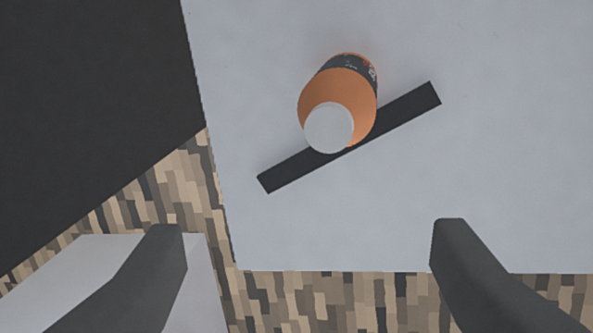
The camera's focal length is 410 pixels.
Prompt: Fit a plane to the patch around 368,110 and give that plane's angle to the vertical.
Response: 26°.

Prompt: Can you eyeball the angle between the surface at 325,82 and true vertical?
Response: 26°.

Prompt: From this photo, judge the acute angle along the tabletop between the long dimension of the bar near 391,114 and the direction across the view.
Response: 33°.

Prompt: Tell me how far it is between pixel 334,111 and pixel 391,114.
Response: 6.3 inches.

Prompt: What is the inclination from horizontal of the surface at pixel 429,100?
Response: 0°.

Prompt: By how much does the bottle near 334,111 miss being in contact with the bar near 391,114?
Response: 0.3 inches.

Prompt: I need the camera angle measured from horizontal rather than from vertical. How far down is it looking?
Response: 65°.

